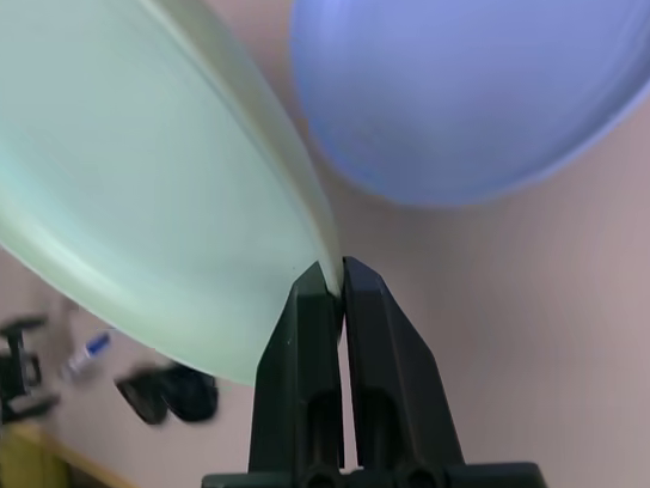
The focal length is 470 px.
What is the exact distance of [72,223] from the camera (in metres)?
0.18

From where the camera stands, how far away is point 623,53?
0.19m

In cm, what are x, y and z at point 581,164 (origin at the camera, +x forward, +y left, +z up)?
(19.9, -10.6, 3.3)

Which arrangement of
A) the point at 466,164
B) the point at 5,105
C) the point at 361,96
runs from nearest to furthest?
the point at 5,105, the point at 466,164, the point at 361,96

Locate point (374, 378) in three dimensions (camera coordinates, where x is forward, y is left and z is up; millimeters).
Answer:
(85, -9, -24)

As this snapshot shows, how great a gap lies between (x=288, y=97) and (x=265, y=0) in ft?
0.26

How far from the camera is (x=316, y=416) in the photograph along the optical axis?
0.08 meters

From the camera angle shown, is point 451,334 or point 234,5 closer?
point 451,334

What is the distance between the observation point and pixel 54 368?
59.9cm

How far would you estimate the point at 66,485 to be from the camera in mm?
880

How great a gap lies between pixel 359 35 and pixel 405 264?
0.13m

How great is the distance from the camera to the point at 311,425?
81mm

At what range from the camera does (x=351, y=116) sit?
0.27m

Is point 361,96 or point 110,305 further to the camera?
point 361,96

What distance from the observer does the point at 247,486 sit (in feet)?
0.20

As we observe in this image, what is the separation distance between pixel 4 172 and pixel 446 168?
193 mm

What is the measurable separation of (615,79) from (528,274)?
0.08 m

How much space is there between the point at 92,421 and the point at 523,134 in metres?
0.54

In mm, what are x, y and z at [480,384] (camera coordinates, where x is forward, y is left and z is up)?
(225, -74, -67)

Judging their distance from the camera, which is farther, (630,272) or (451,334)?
(451,334)

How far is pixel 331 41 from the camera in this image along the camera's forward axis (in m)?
0.27

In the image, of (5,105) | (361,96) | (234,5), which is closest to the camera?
(5,105)

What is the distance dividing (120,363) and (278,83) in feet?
1.10
